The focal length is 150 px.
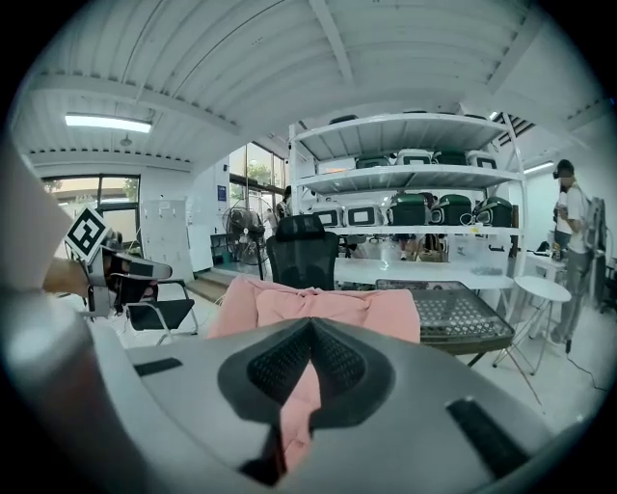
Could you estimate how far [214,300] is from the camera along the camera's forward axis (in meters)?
1.958

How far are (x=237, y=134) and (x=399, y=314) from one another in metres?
3.085

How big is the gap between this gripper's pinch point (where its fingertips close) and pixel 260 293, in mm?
473

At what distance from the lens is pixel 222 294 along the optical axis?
205.9 centimetres

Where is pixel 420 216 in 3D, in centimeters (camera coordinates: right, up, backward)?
(84.0, 22.9, -96.0)

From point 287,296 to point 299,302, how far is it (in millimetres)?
51

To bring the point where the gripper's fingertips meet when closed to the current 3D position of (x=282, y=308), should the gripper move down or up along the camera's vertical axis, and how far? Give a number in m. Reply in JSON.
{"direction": "down", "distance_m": 0.150}

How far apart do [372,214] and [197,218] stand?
3.986 m

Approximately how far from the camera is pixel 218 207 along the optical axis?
3.691 metres

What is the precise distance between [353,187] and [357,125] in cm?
60.7

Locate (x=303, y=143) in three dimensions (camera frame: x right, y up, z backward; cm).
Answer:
(-8.2, 98.3, -122.1)

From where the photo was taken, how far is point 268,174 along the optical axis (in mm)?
5891

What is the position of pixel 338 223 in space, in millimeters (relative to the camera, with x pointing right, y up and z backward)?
(246, 208, -1300)

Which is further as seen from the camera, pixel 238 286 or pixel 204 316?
pixel 204 316

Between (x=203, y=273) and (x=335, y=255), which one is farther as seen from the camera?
(x=203, y=273)

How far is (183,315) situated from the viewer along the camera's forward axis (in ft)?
3.059

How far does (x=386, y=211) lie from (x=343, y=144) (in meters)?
0.794

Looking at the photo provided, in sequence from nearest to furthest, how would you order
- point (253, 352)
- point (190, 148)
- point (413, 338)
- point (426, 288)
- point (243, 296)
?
point (253, 352)
point (413, 338)
point (243, 296)
point (426, 288)
point (190, 148)

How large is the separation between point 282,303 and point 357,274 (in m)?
0.861

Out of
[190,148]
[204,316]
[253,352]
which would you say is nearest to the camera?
[253,352]

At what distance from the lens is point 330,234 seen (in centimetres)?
104.8

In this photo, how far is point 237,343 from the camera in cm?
6.7

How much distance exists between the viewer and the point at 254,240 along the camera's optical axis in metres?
1.644

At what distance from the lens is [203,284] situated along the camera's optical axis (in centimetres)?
248.6

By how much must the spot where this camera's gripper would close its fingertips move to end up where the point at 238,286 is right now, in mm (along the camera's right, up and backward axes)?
(-278, -102, -416)

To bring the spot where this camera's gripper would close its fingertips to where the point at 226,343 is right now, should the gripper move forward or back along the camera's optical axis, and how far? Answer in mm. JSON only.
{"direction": "back", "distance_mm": 41}

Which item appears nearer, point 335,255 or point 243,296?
point 243,296
